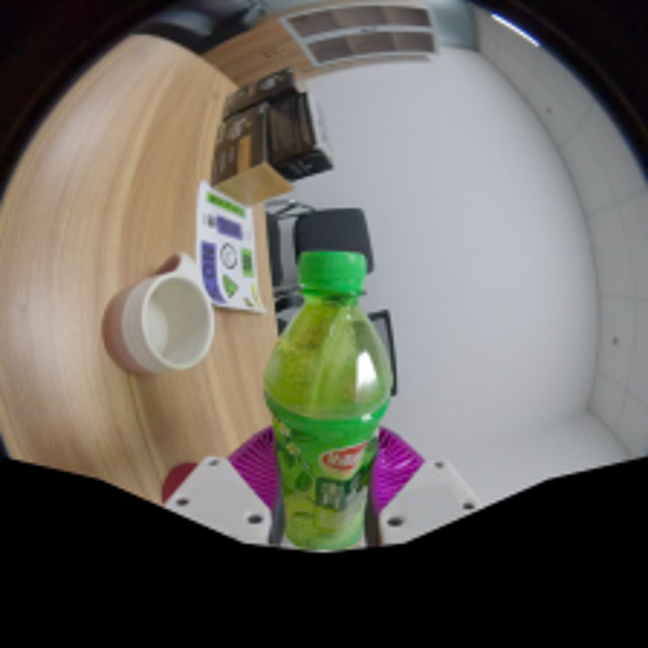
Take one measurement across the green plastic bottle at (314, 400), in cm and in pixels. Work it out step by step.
Actual span: about 4.8 cm
Edge pixels: (267, 400), (389, 400)
Span in the image = 389 - 267 = 122 px
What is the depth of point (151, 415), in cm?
19.0
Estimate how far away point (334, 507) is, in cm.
10.0
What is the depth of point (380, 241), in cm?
139.7
